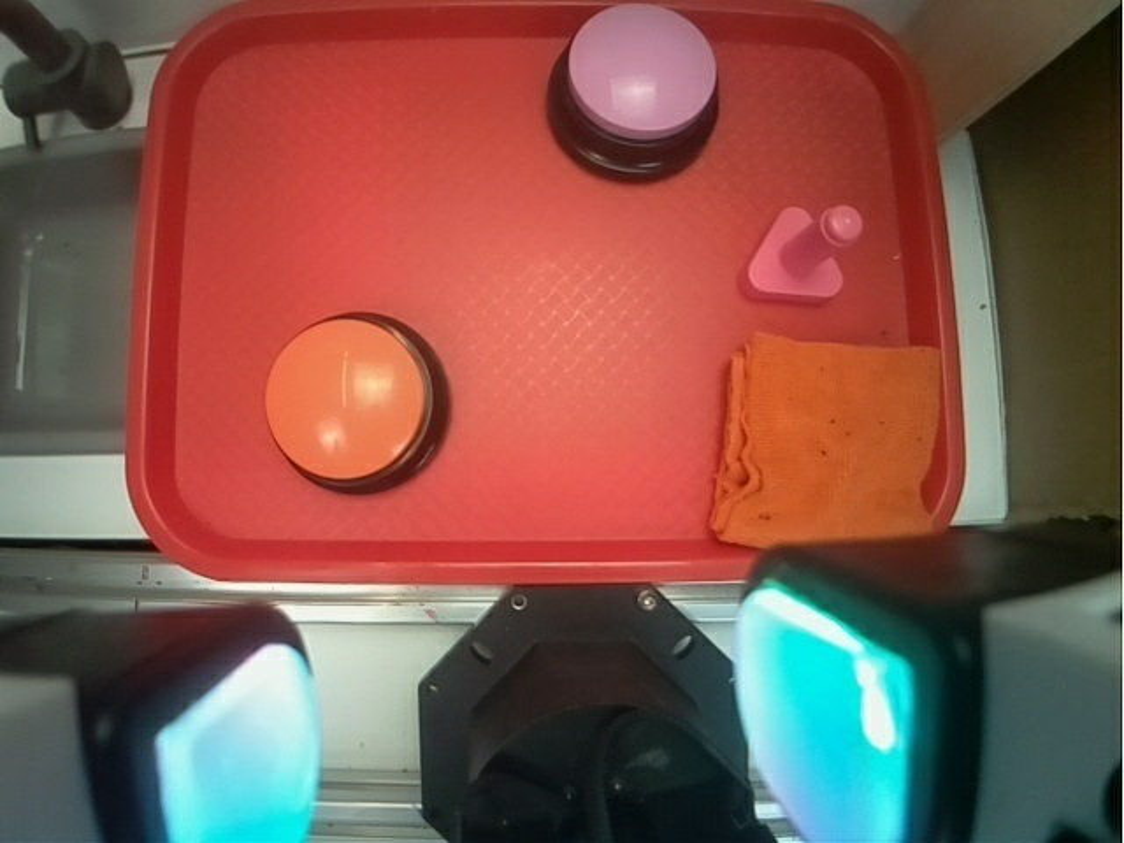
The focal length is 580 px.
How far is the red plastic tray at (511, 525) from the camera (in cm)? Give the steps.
True size ≈ 40.8 cm
Edge pixels: (136, 292), (949, 292)
Size in the image = 949 − 136 = 813 px
Depth = focal length × true size / size in the image = 580 × 40.8 / 813 = 29.1 cm
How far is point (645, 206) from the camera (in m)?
0.293
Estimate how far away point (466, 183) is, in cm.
29.3
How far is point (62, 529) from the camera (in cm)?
28.2
